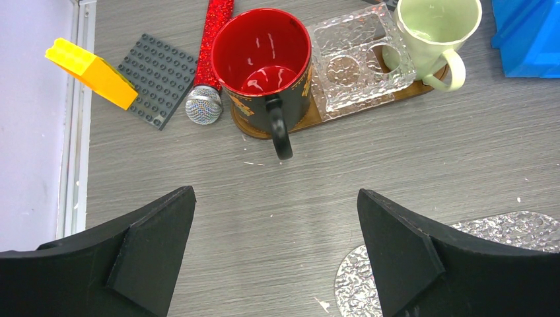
- Distance from the jaw tips to the pale green mug at pixel (436, 23) along the approach axis? Reply in plain English.
- Around 28.7 cm forward.
- left or right of the jaws: the brown tray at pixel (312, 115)
Reply in plain English.
- Right, judging by the image.
- What lateral offset separates the red mug at pixel (261, 49) from the gripper's fingertips? Reply in plain English.
- 1.9 cm to the left, approximately.
- Quick check: fingertips to the brown tray, along the approach axis, how far? Reply in plain English.
- That'd be 20.9 cm.
- Determine if the end effector, advanced 20 cm along its pointing direction, would still be short of the red mug at pixel (261, 49). True or false?
- True.
- The glittery microphone: nearer than 12 cm to the end effector's fingertips? True or false?
- False.
